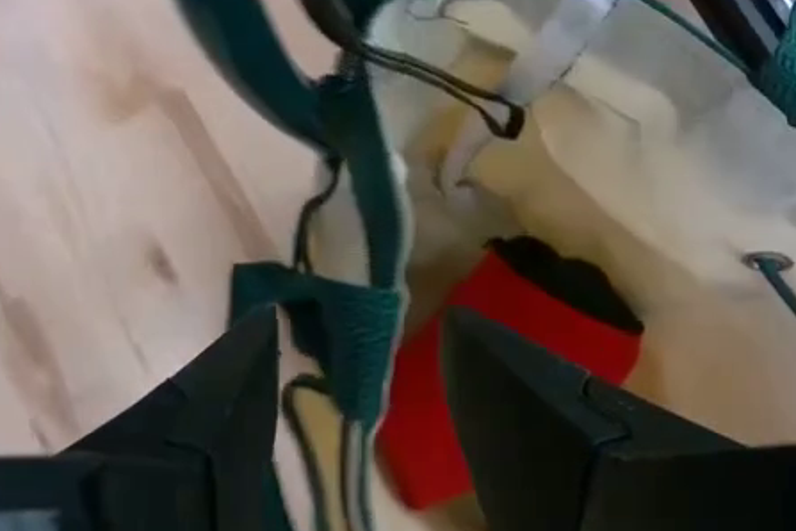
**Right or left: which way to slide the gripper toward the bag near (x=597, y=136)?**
right

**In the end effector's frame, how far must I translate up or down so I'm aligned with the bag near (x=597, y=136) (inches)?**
up: 1.0

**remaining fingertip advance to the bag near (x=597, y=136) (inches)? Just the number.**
2.4

